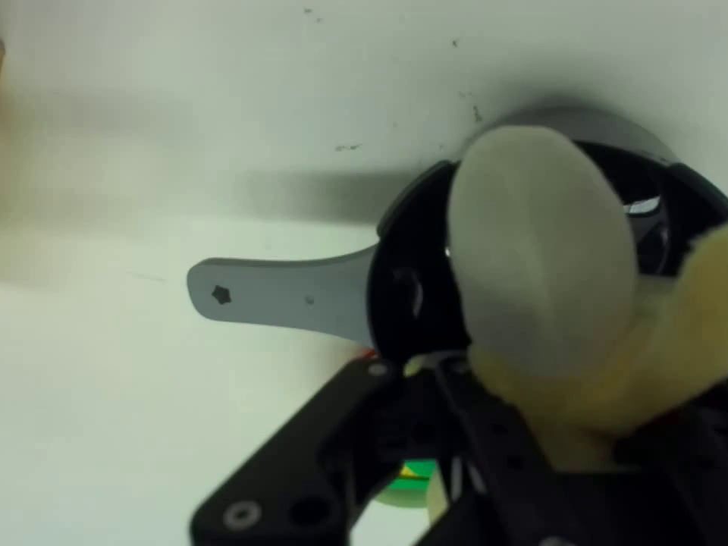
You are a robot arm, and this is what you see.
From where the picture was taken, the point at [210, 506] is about 8.9 centimeters away.
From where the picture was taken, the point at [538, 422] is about 11.5 centimeters away.
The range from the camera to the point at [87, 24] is 24.7 centimeters.
